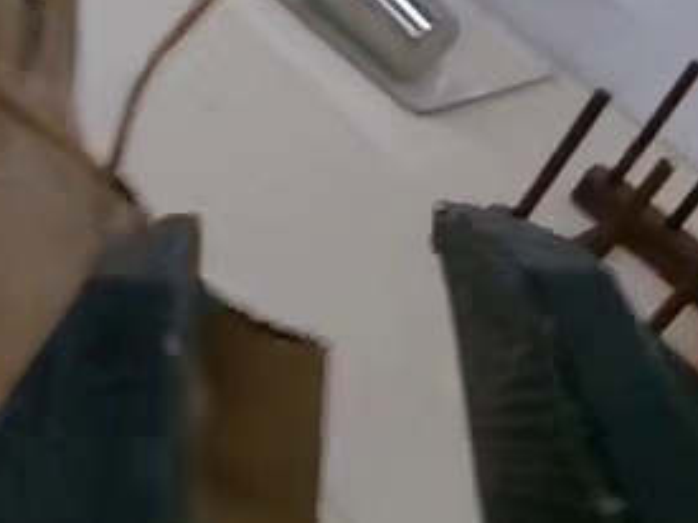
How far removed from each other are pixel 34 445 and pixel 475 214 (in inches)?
1.99

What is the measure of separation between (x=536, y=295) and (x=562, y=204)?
456mm

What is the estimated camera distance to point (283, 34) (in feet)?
1.756

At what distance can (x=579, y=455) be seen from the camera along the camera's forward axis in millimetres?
69

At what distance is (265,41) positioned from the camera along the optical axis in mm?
520

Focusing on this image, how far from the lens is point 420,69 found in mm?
550

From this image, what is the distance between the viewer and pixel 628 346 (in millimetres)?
75

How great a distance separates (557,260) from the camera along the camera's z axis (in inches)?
3.33

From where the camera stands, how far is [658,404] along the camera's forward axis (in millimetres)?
71

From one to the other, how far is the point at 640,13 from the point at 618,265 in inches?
8.20

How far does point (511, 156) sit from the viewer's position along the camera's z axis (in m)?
0.534

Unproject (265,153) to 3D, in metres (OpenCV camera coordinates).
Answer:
(-0.038, -0.048, 0.446)

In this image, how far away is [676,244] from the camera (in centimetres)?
50.5

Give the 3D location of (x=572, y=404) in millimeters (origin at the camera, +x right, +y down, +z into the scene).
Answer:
(15, 9, 71)

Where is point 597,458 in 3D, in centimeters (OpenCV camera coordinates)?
(1.5, 1.2, 6.8)
